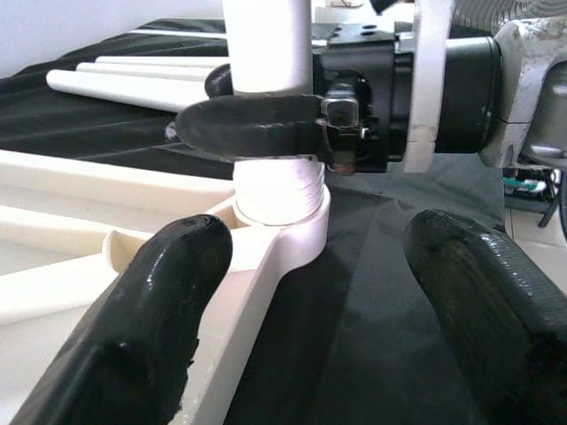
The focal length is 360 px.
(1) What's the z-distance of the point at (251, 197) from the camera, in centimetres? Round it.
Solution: 21 centimetres
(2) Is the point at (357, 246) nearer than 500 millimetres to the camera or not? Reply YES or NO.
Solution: YES
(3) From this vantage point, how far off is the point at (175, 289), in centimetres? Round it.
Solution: 7 centimetres
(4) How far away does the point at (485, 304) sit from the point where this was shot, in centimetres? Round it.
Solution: 7 centimetres
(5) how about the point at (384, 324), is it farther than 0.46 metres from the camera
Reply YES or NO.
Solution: NO
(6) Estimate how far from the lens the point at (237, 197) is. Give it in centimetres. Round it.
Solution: 23 centimetres
